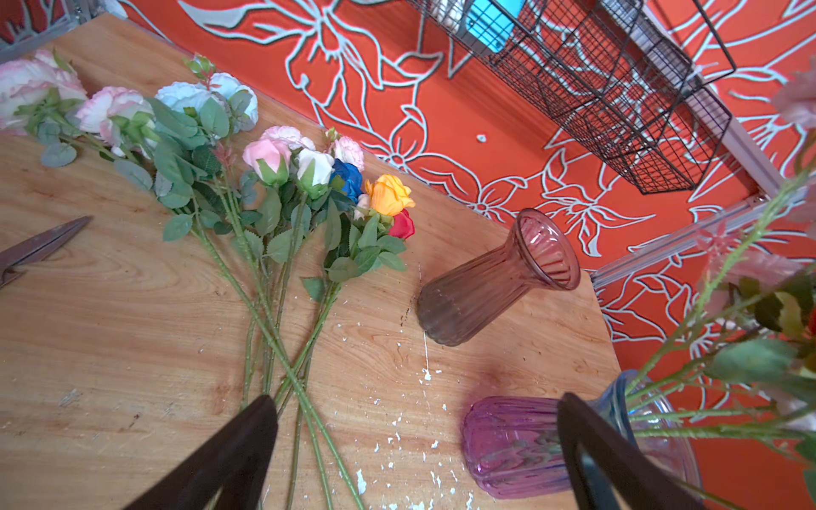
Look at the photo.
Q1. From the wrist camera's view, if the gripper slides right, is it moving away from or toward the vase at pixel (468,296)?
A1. Toward.

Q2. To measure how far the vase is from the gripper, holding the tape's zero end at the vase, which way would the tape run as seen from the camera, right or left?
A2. Left.

